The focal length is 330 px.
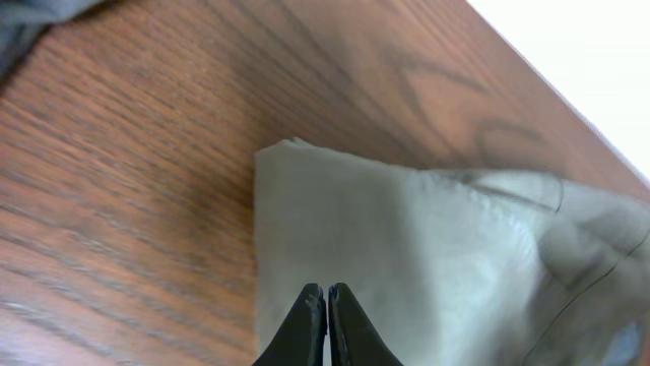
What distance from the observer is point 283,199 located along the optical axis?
0.595 feet

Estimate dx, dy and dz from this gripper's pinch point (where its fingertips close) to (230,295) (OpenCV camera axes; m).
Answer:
(-0.048, 0.022, 0.069)

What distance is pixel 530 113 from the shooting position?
30.2 centimetres

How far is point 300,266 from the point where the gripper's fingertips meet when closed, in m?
0.088

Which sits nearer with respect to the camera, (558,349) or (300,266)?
(300,266)

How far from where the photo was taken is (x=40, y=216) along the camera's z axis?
5.25 inches

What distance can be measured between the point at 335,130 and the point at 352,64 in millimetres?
48

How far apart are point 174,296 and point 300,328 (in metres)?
0.111

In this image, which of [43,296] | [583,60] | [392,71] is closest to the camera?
[43,296]

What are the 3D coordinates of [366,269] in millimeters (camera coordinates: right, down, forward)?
(23, 51, 195)

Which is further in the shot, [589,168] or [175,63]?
[589,168]

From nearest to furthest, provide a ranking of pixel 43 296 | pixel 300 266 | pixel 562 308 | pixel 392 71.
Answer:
pixel 43 296 < pixel 300 266 < pixel 392 71 < pixel 562 308

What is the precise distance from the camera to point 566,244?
0.855 feet

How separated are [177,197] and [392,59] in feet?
0.551

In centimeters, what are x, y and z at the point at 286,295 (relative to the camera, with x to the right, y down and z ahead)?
(-2.2, 6.0, 17.7)

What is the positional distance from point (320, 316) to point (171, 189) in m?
0.112

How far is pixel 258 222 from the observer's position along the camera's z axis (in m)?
0.175

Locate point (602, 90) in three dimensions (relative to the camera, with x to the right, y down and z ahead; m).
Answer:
(0.256, -0.086, 0.303)

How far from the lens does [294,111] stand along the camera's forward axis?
0.192 m

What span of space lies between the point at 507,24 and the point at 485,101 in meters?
0.072

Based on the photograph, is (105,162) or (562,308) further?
(562,308)

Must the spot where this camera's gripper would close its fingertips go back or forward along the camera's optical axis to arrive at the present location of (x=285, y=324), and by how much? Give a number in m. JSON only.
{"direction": "back", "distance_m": 0.028}

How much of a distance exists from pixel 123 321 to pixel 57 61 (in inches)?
4.59

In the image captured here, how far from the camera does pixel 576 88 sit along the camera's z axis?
312mm

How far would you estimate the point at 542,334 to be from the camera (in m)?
0.250

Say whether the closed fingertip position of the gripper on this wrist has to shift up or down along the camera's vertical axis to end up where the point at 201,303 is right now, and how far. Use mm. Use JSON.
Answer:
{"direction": "down", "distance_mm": 24}

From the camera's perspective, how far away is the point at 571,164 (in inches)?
12.80
